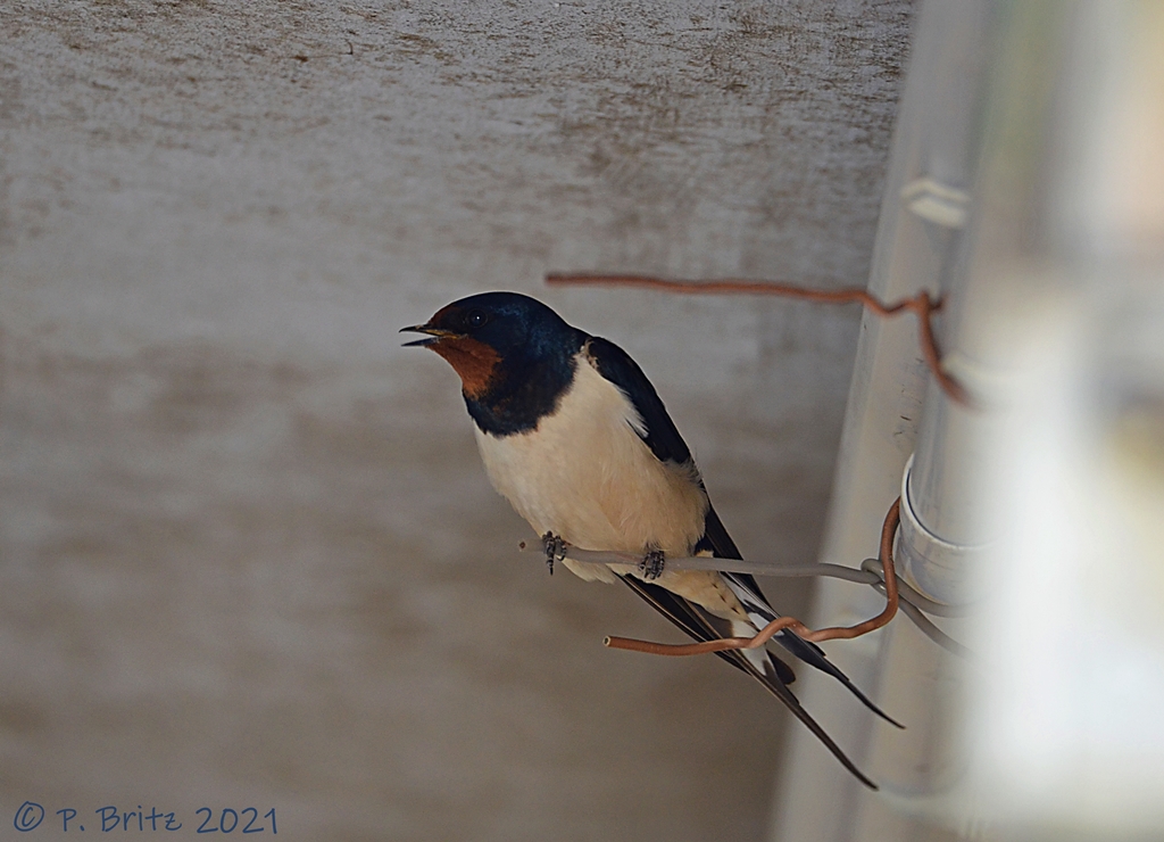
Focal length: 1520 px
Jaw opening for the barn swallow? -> 4.7 cm.
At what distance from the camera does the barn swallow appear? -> 41.4 cm.
